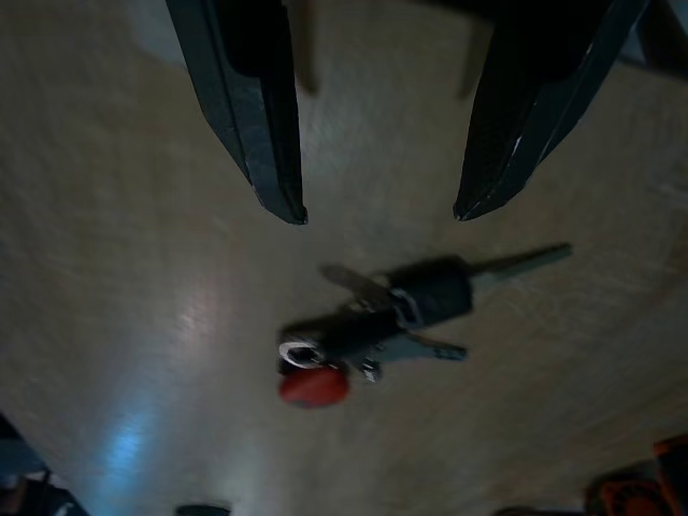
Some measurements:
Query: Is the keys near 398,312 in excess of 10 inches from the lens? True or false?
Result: false
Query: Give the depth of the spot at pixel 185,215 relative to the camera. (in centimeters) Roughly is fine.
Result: The spot at pixel 185,215 sits about 16 centimeters away.
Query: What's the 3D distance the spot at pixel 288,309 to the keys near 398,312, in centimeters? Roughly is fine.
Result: I get 5 centimeters.
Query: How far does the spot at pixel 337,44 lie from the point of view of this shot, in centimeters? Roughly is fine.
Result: About 11 centimeters.
